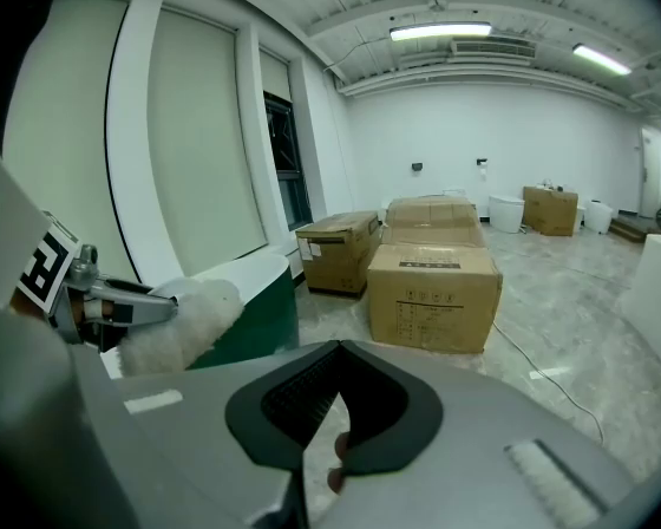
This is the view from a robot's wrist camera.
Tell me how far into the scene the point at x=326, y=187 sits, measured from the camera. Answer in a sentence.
It's roughly 1.965 m from the lens.
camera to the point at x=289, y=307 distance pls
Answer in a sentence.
It's roughly 0.750 m from the lens.
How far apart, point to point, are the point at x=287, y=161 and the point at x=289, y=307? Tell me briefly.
Approximately 1.778 m.
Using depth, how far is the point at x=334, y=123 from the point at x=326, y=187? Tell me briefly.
Around 1.036 m, point to point.
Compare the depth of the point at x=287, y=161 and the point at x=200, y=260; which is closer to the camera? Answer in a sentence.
The point at x=200, y=260 is the nearer one.
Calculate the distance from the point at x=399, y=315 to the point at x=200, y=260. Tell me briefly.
Somewhere around 1.177 m.
